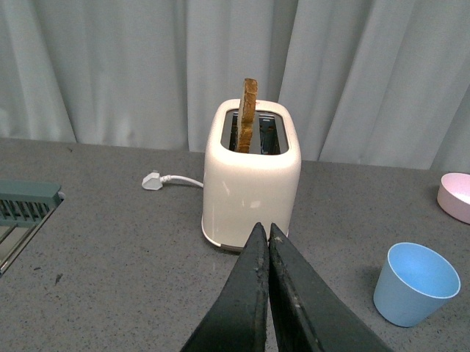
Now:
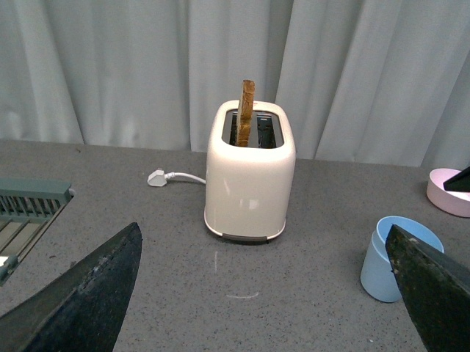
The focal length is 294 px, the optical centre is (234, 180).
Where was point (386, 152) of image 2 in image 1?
[394, 154]
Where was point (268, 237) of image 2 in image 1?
hidden
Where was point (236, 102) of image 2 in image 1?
[237, 101]
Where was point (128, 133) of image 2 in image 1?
[122, 131]
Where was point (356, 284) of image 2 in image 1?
[364, 302]
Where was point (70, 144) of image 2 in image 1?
[61, 142]
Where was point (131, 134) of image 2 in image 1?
[125, 133]
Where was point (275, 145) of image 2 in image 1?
[278, 150]
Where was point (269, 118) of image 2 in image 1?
[272, 119]
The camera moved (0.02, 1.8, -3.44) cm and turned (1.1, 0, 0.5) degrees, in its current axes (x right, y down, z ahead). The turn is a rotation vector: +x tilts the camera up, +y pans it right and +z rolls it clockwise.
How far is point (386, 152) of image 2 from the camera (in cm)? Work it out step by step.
Match in image 1: (394, 154)
Lens distortion: small
Corrected for the turn = (394, 154) rotated by (-1.1, 0, -0.5) degrees = (394, 158)
Shift in x = 394 − 386 = 8 px, too small to triangulate
Depth ≈ 70.2 cm
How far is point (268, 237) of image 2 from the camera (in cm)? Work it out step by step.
Match in image 1: hidden, so can't triangulate
Depth ≈ 46.8 cm
